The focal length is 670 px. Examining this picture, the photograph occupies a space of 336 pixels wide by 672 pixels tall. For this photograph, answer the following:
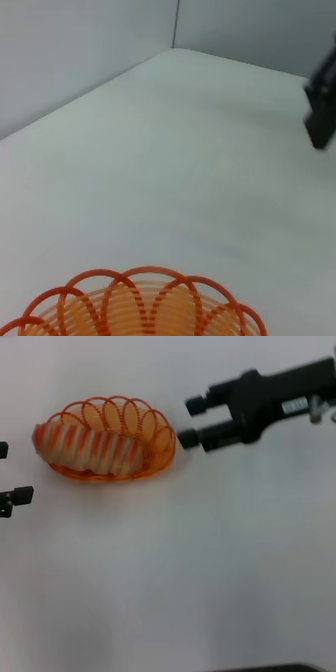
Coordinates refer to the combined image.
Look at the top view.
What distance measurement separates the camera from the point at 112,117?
68.4 cm

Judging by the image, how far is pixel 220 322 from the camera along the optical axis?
36.1 cm

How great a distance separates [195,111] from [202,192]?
0.564ft

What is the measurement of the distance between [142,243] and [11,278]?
0.098 metres

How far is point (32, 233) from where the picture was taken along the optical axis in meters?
0.489

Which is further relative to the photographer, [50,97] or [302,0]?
[302,0]

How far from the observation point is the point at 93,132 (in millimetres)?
646

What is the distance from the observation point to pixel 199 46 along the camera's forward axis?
0.910m

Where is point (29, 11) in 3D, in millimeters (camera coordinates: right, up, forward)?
(-124, 140, 593)

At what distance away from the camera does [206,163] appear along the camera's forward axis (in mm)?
611

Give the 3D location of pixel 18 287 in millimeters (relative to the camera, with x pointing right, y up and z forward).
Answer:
(-97, -77, 436)

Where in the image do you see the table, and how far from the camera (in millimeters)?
(192, 138), 653 millimeters

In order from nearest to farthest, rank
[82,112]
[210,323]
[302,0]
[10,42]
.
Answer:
1. [210,323]
2. [10,42]
3. [82,112]
4. [302,0]

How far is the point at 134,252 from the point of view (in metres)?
0.480

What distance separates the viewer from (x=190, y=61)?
0.857m

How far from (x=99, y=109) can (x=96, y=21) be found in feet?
0.313

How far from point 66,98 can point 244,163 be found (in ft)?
0.681

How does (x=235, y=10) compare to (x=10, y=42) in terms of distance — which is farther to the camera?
(x=235, y=10)
